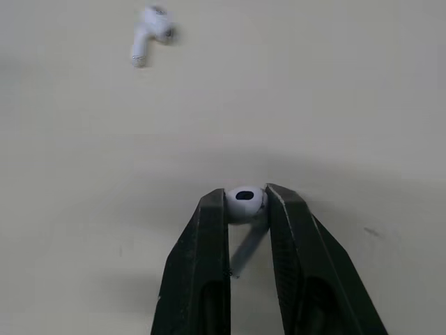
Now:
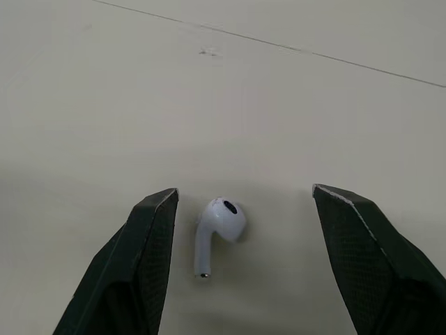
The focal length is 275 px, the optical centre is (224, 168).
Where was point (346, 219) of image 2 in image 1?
on the gripper
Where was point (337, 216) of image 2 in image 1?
on the gripper
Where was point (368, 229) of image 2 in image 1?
on the gripper
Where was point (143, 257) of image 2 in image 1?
on the gripper
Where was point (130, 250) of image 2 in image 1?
on the gripper
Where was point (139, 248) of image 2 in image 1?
on the gripper
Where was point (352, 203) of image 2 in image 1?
on the gripper
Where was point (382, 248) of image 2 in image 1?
on the gripper
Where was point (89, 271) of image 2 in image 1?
on the gripper
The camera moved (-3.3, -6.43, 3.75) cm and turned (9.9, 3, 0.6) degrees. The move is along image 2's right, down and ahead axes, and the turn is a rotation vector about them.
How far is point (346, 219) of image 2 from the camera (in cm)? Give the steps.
In image 1: it moves with the camera, so can't triangulate
Depth ≈ 7.6 cm
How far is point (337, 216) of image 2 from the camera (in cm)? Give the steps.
In image 1: it moves with the camera, so can't triangulate
Depth ≈ 8.3 cm
